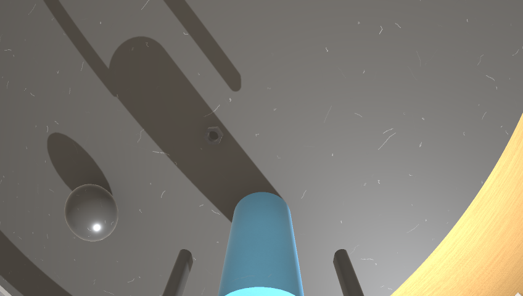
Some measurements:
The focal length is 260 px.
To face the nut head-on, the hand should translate 31 mm left and 38 mm up.
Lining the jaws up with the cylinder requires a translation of 1 mm left and 3 mm up.
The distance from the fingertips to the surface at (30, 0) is 244 mm.
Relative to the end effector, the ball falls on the left.
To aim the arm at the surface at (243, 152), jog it 12 mm left and 29 mm up.
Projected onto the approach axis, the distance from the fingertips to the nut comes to 59 mm.
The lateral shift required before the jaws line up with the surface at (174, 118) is 53 mm left.
